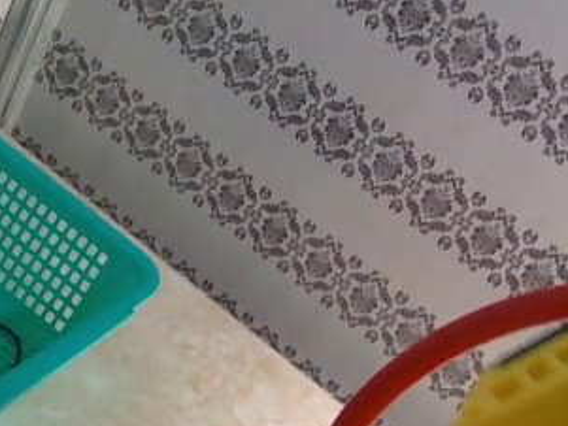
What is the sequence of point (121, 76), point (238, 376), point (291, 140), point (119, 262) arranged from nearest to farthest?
point (119, 262)
point (238, 376)
point (291, 140)
point (121, 76)

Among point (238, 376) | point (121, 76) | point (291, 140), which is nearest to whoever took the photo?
point (238, 376)

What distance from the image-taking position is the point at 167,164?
2.711 feet

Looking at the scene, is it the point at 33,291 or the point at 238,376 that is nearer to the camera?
the point at 33,291

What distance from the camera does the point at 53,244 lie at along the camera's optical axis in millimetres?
592

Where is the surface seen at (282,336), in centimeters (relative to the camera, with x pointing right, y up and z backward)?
(-0.1, -13.7, -82.4)

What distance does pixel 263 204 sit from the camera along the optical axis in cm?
79.2

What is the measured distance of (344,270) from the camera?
77.4cm

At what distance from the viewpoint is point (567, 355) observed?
233mm

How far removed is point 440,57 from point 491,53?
46 millimetres

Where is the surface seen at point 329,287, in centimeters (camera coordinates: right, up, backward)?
(4.9, -7.9, -78.6)

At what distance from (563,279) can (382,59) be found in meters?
0.27

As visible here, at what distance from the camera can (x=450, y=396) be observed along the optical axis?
29.94 inches

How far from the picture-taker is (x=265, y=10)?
734 mm

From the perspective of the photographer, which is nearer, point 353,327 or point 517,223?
point 517,223

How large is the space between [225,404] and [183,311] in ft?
0.36

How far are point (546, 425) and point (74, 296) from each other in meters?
0.44

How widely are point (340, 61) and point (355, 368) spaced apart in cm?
32.5

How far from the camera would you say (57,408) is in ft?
1.83

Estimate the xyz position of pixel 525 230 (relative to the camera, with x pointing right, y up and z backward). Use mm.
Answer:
(227, -17, -689)

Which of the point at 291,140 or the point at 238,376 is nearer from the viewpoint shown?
the point at 238,376

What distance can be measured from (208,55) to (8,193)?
0.27 m

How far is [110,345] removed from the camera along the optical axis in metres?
0.64
